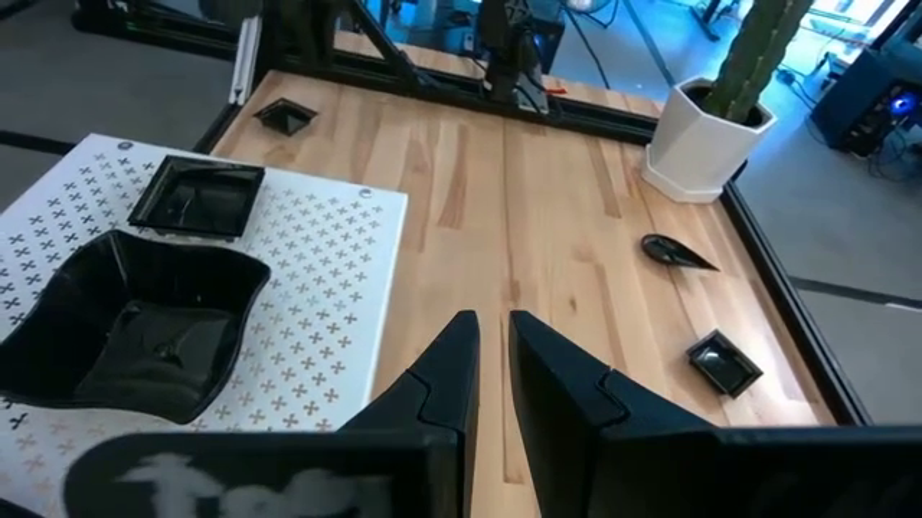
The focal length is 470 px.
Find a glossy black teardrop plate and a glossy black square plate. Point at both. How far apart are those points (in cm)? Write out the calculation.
Glossy black teardrop plate: at (660, 246), depth ≈ 60.5 cm
Glossy black square plate: at (126, 338), depth ≈ 23.2 cm
Offset across the image ≈ 43.0 cm
Depth offset = 60.5 − 23.2 = 37.3 cm
Distance = √(offset across the image² + depth offset²) = √(43.0² + 37.3²) = 56.9 cm
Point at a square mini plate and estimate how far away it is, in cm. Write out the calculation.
Pixel: (196, 200)
Opposite edges: (144, 191), (251, 205)
Size in pixels = √((251 − 144)² + (205 − 191)²) = 108 px
True size ≈ 6.4 cm
Distance = focal length × true size / size in pixels = 470 × 6.4 / 108 = 27.9 cm
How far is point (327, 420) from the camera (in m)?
0.230
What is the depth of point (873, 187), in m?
2.816
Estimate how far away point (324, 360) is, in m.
0.252
